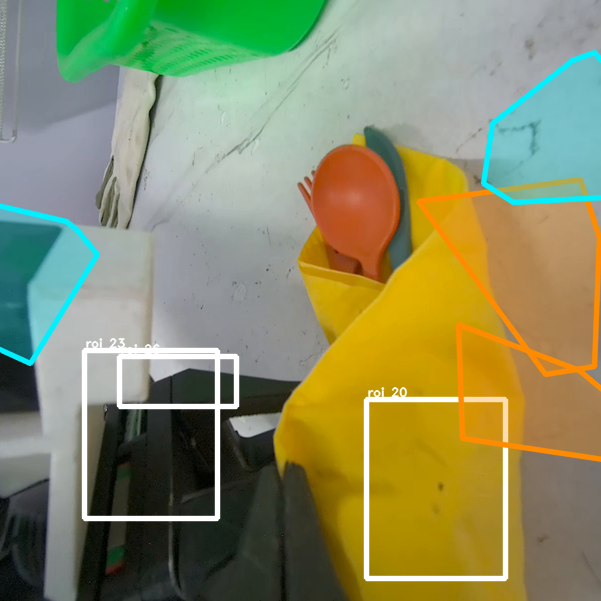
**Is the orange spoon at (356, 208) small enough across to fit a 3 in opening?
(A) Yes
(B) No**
(A)

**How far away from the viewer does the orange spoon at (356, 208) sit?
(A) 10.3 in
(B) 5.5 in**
(B)

